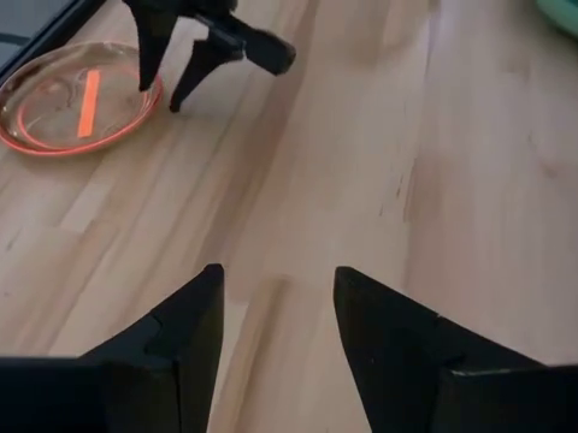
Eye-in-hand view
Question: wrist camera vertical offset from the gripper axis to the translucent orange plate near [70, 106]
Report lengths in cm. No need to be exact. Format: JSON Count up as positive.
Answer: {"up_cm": 3}

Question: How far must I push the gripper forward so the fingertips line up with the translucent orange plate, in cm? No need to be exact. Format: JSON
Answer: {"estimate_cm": 28}

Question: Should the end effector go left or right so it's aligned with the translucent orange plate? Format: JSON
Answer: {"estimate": "left"}

